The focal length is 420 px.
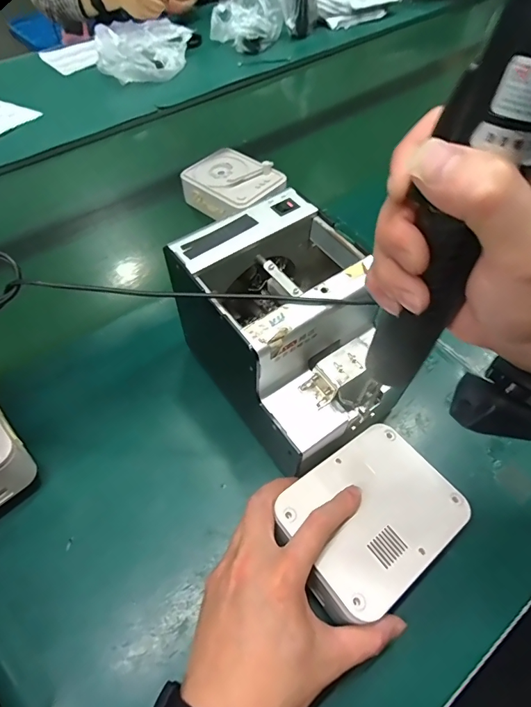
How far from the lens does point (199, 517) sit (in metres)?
0.362

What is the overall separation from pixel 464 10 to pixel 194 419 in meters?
1.317

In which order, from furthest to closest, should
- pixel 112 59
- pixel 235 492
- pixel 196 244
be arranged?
pixel 112 59
pixel 235 492
pixel 196 244

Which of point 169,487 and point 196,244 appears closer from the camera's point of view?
point 196,244

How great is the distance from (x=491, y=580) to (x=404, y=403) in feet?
0.528

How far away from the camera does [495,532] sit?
36.0 cm

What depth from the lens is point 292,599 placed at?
9.82 inches

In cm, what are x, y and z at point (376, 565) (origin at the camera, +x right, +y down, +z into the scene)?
(7.5, 14.3, 28.4)

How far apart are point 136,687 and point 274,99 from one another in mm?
1142

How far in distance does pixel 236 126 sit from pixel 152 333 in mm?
857

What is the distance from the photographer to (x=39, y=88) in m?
0.818

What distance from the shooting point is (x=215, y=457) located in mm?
388

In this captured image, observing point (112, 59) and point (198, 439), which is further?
point (112, 59)

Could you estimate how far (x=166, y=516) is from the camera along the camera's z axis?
1.195 feet

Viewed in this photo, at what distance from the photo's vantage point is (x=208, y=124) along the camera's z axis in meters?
1.066

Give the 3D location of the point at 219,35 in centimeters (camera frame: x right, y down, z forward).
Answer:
(-9.7, -67.5, 89.3)

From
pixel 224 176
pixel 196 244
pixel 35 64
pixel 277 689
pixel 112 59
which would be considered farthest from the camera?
pixel 35 64

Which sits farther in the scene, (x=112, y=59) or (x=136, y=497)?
(x=112, y=59)

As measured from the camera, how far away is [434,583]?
353mm

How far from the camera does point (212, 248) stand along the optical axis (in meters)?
0.319

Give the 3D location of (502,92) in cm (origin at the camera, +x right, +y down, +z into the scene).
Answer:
(7.7, -8.5, 13.6)

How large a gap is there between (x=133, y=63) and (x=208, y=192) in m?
0.438

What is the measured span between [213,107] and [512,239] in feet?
3.561
